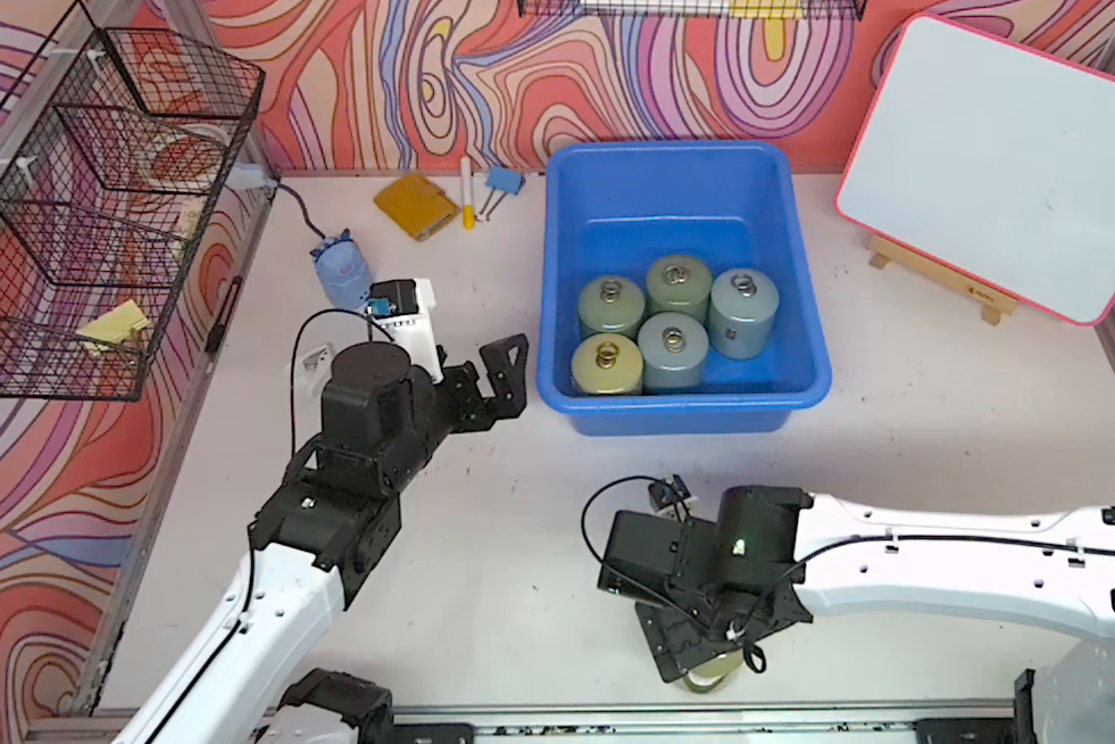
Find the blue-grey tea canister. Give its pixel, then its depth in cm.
(673, 347), 92.7 cm
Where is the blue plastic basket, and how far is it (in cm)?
(609, 209), 114.8 cm
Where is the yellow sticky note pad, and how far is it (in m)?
(419, 208), 1.175 m
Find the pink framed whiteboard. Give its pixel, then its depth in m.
(1046, 201), 0.974 m
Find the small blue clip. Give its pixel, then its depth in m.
(501, 180), 1.214 m
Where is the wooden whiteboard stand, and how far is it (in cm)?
(883, 253), 108.0 cm
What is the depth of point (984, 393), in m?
0.999
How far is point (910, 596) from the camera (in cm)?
47.5
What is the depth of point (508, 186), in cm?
121.1
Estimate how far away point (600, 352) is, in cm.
91.7
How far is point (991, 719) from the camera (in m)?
0.768
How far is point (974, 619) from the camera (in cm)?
47.3
